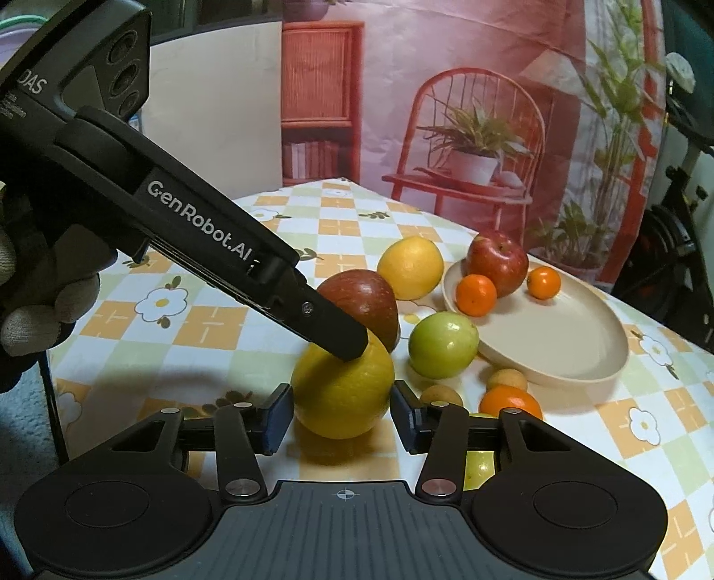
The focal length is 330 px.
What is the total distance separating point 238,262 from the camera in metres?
0.085

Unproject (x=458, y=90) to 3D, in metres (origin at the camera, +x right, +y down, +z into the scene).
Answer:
(0.302, -0.576, 0.688)

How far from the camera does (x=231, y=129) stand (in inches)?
41.01

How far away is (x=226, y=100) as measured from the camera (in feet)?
3.203

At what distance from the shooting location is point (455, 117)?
73.5cm

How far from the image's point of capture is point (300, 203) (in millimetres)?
520

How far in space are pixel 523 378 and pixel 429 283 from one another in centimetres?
11.7

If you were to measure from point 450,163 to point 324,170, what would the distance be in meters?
0.348

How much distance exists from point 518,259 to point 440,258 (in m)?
0.077

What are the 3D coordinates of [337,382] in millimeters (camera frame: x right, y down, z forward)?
(-2, 28, 133)

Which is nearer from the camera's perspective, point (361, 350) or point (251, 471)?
point (251, 471)

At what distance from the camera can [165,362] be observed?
0.743 ft

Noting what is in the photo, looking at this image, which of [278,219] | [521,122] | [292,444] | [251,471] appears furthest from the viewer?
[521,122]

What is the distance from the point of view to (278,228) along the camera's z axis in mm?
430

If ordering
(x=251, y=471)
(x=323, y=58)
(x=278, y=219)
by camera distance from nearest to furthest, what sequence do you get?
(x=251, y=471) < (x=278, y=219) < (x=323, y=58)

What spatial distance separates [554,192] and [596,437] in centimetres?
91.7

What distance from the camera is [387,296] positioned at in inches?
8.03

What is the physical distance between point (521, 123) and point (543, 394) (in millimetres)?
847

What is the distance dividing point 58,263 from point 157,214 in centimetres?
6.8

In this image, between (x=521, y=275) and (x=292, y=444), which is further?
(x=521, y=275)

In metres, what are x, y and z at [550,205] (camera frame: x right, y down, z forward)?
(0.646, -0.330, 0.847)

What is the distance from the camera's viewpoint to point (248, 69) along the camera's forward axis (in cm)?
90.7

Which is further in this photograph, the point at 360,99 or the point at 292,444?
the point at 360,99
